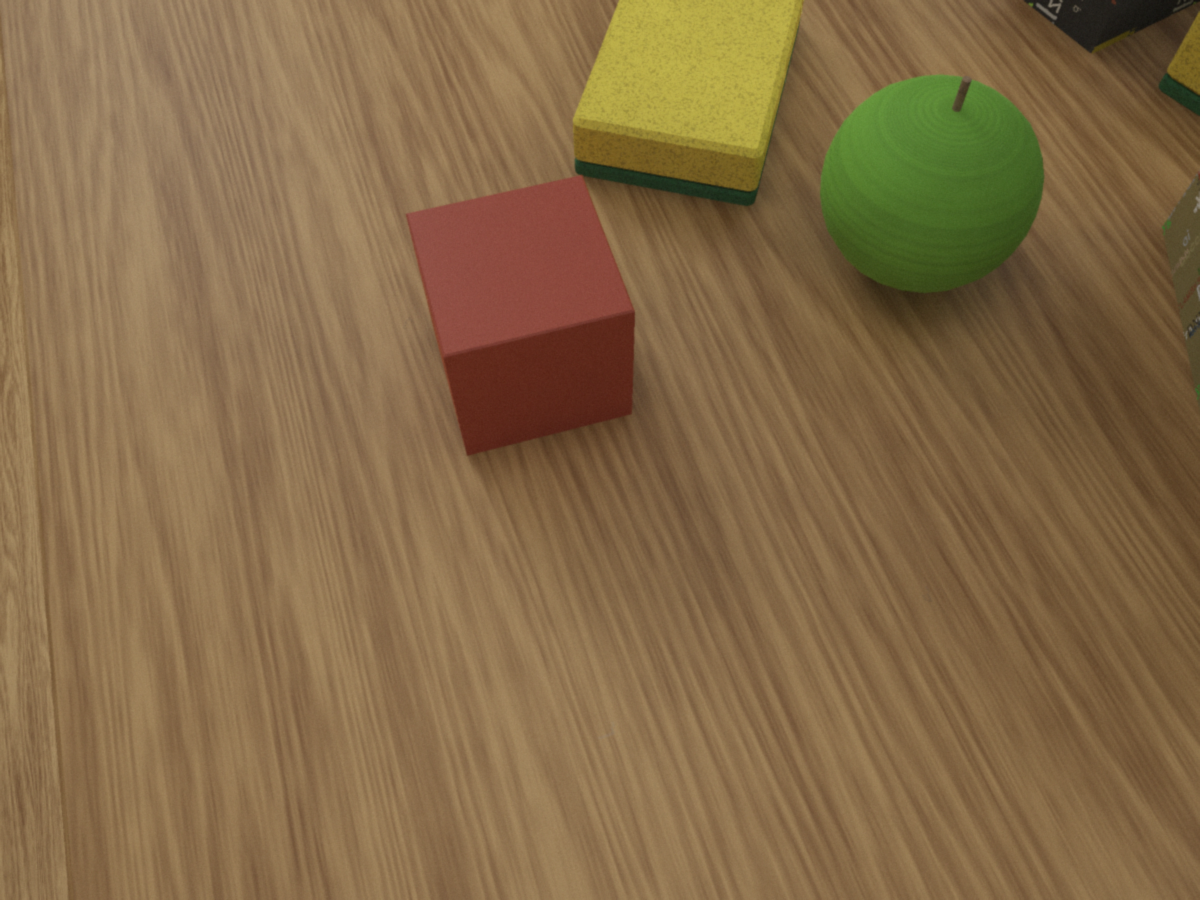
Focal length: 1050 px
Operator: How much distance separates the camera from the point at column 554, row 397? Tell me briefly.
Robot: That's 29.1 centimetres.
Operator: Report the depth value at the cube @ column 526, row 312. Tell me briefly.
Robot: That's 26.8 centimetres.
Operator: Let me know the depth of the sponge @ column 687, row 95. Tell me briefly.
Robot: Its depth is about 34.4 centimetres.
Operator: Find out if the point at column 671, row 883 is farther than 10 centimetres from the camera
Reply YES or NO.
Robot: YES
